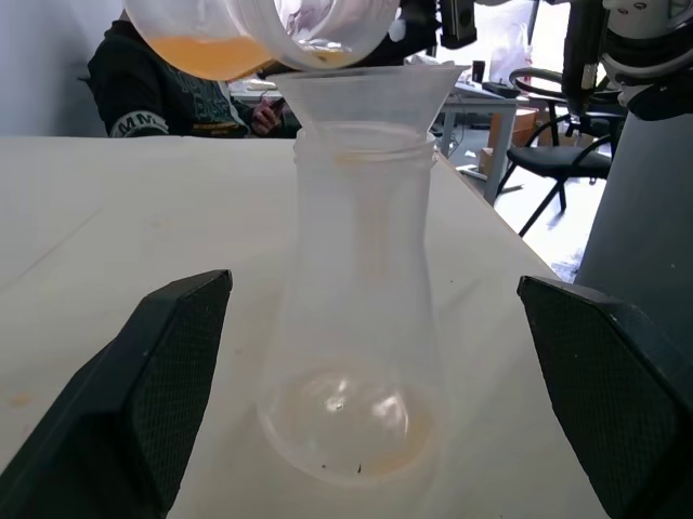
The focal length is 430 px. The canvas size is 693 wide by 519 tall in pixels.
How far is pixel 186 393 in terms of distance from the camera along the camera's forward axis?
7.2cm

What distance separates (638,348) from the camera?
0.064 meters

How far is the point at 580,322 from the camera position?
3.00 inches

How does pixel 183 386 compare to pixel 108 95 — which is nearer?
pixel 183 386

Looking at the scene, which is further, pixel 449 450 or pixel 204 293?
pixel 449 450

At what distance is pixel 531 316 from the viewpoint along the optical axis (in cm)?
9.7

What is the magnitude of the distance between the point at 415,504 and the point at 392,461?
1.9 cm

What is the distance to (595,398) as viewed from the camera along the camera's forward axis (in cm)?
7.2

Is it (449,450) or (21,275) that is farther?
(21,275)

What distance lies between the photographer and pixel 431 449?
18.2 cm

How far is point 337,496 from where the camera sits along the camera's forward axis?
162 millimetres

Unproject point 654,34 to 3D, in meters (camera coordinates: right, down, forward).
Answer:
(0.198, -0.147, 0.271)

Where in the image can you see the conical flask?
(353, 324)

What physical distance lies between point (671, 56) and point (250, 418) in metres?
0.336

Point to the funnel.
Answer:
[369,95]

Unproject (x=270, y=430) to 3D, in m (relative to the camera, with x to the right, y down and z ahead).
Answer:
(-0.033, 0.073, 0.183)

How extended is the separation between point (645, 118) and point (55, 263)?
446 mm

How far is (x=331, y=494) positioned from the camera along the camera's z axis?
0.162 metres

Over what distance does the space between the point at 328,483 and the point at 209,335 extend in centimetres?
11.0
